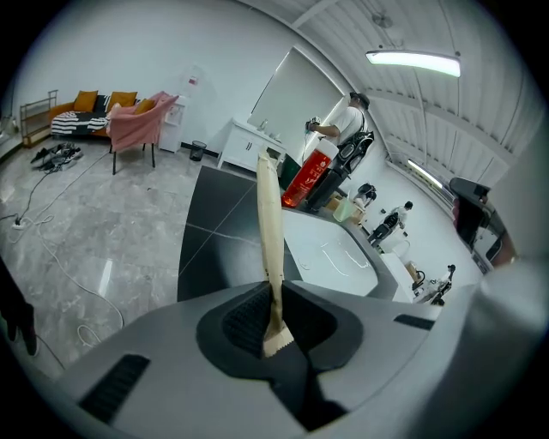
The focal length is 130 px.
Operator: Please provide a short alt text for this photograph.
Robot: A wide-angle gripper view of a room with a dark-topped table, a sofa with orange cushions, and a pink-draped chair.
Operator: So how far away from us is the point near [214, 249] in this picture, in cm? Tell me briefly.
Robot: From the lens, the point near [214, 249] is about 16.7cm away.
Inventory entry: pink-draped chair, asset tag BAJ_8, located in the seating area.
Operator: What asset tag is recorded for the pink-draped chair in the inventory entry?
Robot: BAJ_8
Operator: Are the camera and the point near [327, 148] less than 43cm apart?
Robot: yes
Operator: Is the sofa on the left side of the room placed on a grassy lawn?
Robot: No, it is not.
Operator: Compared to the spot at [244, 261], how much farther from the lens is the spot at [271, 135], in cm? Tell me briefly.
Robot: Depth-wise, the spot at [271, 135] exceeds the spot at [244, 261] by 204.9cm.
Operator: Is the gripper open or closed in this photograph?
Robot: The gripper appears to be closed around a slender, pale beige item.
